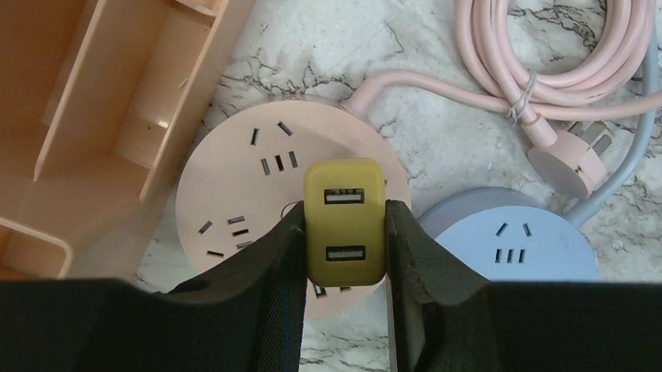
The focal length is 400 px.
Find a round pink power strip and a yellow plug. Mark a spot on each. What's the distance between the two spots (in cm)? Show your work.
Round pink power strip: at (252, 159), depth ≈ 17.7 cm
Yellow plug: at (342, 182), depth ≈ 12.4 cm
Difference across the image ≈ 4.4 cm
Depth difference = 17.7 - 12.4 = 5.3 cm
Straight-line distance = sqrt(difference across the image^2 + depth difference^2) = sqrt(4.4^2 + 5.3^2) = 6.9 cm
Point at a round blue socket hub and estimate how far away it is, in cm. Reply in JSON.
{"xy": [519, 245], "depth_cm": 20.1}
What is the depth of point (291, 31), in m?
0.195
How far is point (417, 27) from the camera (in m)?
0.201
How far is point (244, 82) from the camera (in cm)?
19.7
